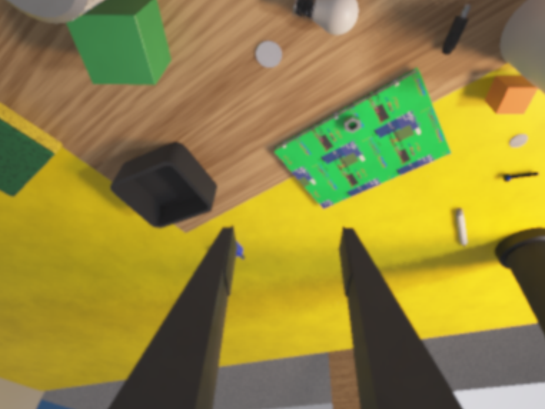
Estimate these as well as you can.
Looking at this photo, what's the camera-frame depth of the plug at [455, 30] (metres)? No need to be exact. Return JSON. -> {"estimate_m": 0.28}
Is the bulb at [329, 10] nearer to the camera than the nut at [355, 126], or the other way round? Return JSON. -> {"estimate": "bulb"}
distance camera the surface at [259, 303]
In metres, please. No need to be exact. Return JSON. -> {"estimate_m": 0.67}
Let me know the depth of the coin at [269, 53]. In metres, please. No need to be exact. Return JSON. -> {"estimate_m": 0.31}
